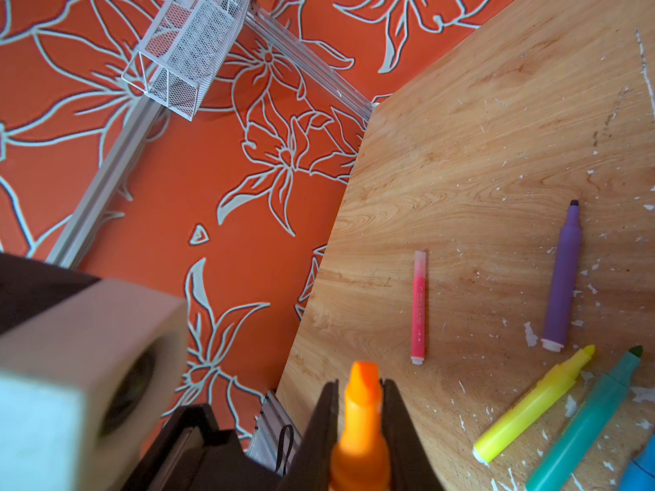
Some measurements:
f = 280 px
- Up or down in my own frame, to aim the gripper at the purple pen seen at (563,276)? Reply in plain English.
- The gripper should go down.
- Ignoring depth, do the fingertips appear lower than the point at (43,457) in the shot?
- No.
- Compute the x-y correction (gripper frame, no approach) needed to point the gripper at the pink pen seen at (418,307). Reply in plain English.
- Move 7.0 centimetres to the right and 13.5 centimetres down.
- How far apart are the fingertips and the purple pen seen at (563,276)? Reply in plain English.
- Estimated at 21.2 centimetres.
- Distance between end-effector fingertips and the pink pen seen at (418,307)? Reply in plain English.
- Close to 25.8 centimetres.
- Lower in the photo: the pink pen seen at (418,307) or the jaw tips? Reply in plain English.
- The jaw tips are lower in the photo.
